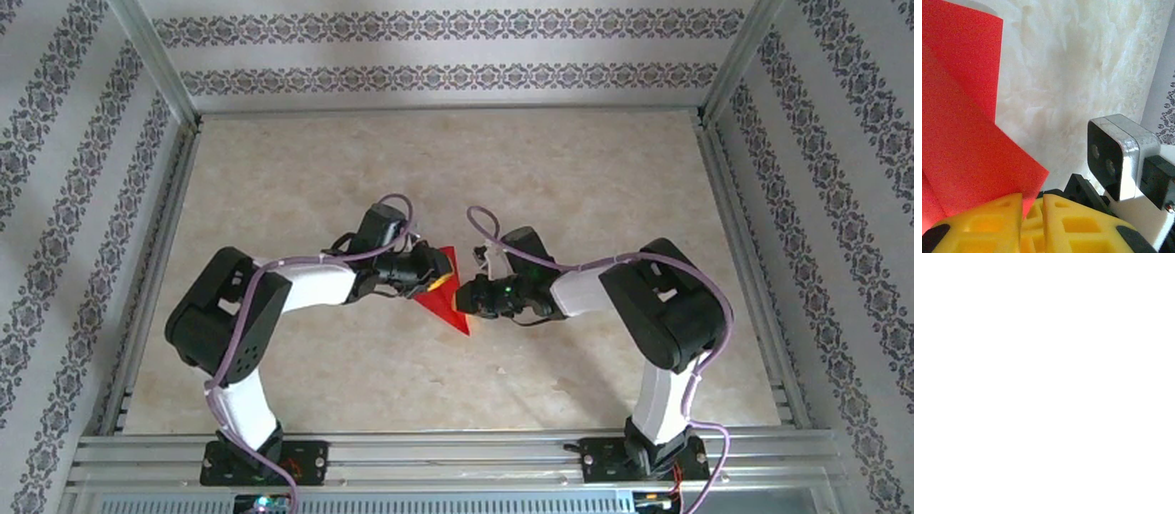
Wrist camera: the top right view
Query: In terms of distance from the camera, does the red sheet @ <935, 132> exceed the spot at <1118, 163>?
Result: Nope
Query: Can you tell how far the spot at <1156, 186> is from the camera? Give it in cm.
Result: 11.0 cm
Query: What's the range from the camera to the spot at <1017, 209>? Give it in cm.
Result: 7.4 cm
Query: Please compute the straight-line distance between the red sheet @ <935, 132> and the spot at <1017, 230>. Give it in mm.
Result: 48 mm
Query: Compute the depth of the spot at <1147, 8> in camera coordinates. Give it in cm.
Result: 34.1 cm
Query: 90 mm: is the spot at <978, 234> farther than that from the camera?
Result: Nope
